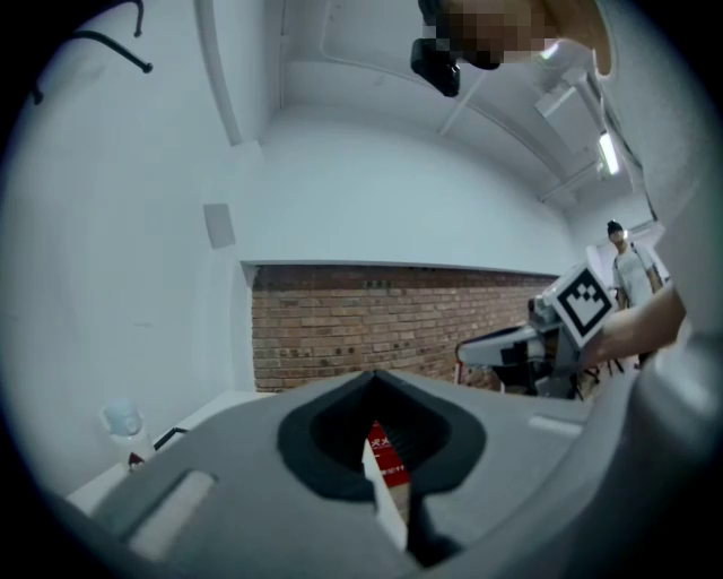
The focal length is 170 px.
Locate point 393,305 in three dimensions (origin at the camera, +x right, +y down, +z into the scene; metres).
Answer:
(0.172, 0.117, 1.035)

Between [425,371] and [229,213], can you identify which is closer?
[229,213]

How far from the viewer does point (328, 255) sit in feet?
2.768

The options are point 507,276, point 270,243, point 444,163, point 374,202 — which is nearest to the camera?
point 270,243

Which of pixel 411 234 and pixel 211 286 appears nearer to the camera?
pixel 211 286

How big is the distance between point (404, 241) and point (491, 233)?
885 millimetres

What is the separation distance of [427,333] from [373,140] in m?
1.494

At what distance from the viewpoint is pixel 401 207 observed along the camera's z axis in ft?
3.318

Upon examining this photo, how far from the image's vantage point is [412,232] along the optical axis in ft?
3.254

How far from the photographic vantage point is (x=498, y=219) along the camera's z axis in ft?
4.207

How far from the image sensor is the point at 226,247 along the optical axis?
0.686 metres

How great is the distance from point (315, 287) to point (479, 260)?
1.137 meters

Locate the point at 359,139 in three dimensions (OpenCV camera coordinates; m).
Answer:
(-0.047, -1.134, 1.069)

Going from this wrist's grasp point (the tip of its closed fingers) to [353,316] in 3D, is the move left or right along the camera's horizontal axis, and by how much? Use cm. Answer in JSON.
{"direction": "left", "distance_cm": 8.2}

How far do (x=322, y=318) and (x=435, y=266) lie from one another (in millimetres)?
768

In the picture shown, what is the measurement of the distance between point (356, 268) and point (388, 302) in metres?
0.283

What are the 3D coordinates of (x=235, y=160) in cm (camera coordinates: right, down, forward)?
(-69.3, -67.7, 64.6)

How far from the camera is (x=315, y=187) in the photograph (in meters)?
0.897

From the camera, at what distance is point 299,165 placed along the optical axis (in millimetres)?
902

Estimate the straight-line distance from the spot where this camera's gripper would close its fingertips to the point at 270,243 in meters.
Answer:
0.874

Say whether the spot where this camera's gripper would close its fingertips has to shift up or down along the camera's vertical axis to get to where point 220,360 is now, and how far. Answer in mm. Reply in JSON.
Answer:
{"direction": "down", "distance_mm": 273}

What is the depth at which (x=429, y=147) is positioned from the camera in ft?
4.131

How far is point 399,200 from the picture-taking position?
40.10 inches

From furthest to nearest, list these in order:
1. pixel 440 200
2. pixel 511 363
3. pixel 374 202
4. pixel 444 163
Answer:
pixel 444 163, pixel 440 200, pixel 374 202, pixel 511 363

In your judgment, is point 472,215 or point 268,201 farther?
point 472,215

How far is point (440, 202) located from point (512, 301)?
1155 mm

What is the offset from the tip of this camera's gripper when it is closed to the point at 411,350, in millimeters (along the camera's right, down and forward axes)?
(277, 339, 893)
